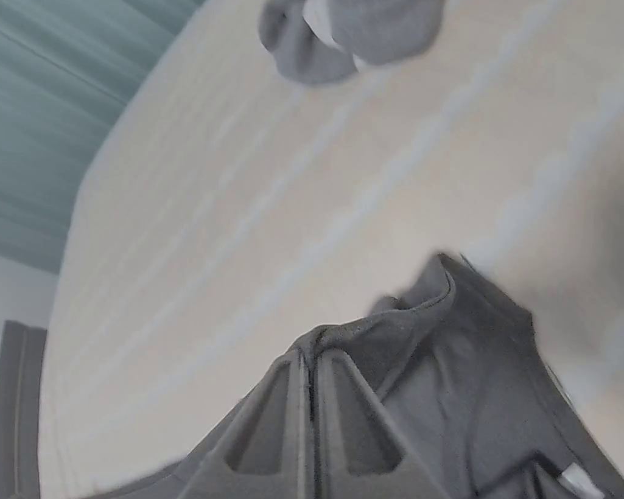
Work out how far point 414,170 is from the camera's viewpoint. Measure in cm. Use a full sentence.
Point 414,170 sits 19.0 centimeters from the camera.
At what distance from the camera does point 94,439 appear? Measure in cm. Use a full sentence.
Seen from the camera, point 94,439 lies at a depth of 42.0 centimeters.
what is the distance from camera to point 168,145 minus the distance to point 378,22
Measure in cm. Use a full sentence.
Depth-wise, point 168,145 exceeds point 378,22 by 31.9 centimeters.
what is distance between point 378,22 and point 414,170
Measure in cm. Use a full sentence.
The distance separating point 378,22 and point 414,170 is roughly 11.5 centimeters.
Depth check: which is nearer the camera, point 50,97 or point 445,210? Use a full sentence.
In the depth comparison of point 50,97 and point 445,210, the closer one is point 445,210.
